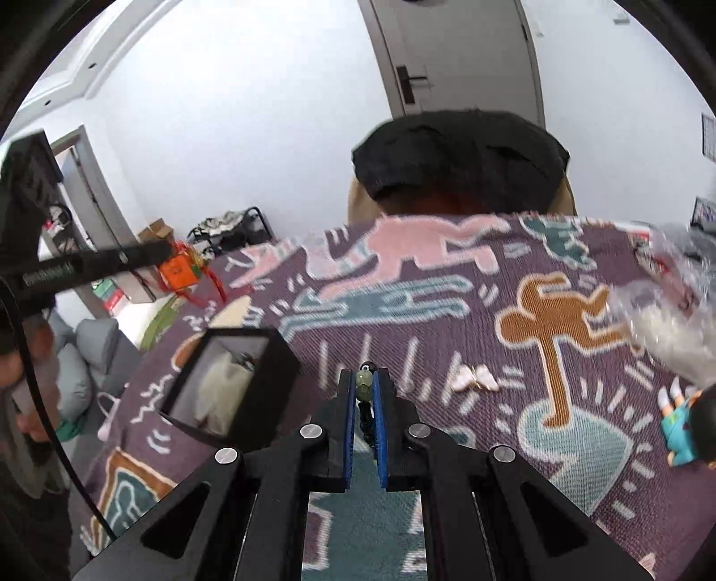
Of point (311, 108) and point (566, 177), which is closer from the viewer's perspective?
point (566, 177)

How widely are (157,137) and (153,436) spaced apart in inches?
87.84

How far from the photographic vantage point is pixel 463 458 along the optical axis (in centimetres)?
6.7

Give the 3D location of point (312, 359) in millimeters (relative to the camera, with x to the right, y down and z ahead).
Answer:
(-53, 54, 282)

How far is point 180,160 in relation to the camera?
149.9 cm

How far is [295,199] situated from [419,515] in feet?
6.014

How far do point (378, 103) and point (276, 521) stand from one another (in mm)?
1633

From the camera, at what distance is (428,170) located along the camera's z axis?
496mm

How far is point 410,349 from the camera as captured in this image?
26.0 centimetres

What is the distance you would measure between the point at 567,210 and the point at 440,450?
580mm

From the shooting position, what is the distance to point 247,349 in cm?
27.4

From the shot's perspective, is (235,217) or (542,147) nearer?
(542,147)

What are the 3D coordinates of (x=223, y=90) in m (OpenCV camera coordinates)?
(-0.868, -1.356, 1.145)

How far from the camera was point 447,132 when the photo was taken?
0.478m

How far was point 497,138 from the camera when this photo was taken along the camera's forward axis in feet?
1.434

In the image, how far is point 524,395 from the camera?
0.631ft

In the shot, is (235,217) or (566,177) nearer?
(566,177)

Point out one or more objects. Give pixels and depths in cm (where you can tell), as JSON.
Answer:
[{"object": "green-and-dark beaded bracelet", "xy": [364, 389]}, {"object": "white butterfly-shaped hair clip", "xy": [475, 380], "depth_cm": 21.1}, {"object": "small blue cartoon figurine", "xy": [683, 429]}]
